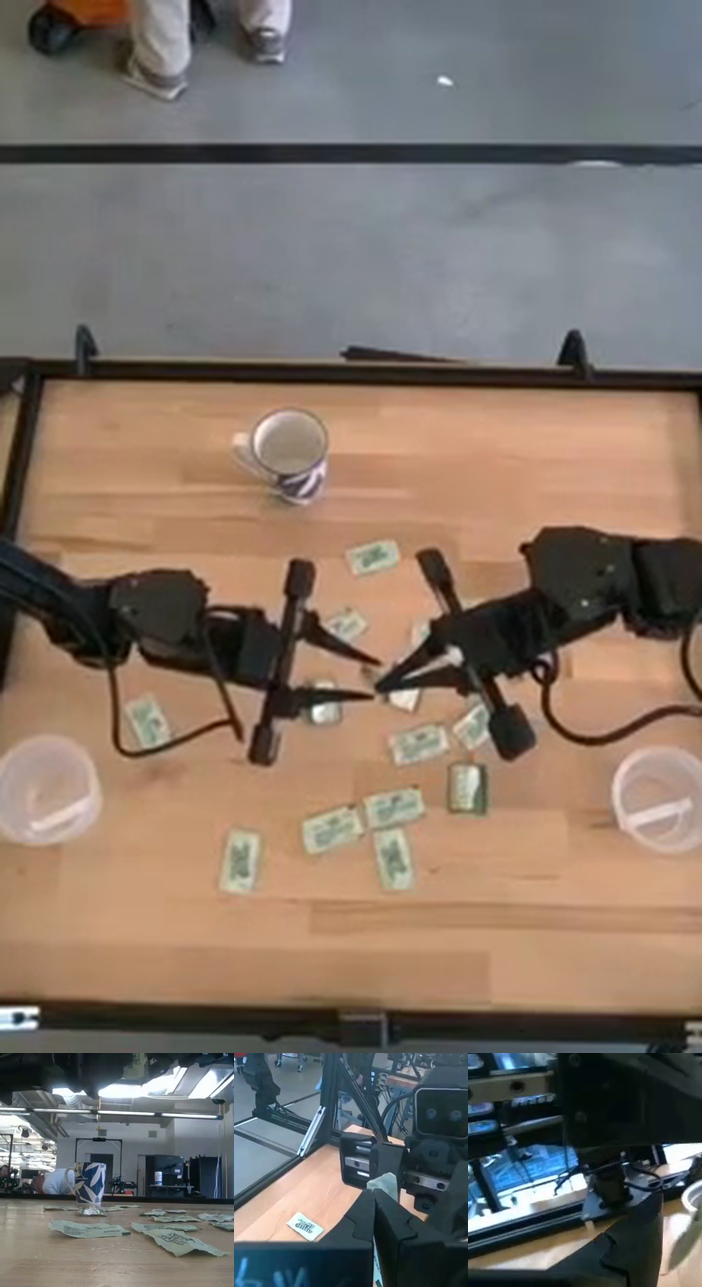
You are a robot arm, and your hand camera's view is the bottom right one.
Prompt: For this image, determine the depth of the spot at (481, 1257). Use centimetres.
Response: Around 63.0 cm.

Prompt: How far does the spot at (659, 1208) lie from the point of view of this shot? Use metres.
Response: Approximately 0.093 m.

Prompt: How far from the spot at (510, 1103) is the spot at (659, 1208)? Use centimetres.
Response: roughly 9.4 cm

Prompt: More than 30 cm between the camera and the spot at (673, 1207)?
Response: Yes

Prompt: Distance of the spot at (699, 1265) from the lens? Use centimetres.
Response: 38.2 cm, roughly.

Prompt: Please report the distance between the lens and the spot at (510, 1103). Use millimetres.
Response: I'd say 155 mm.

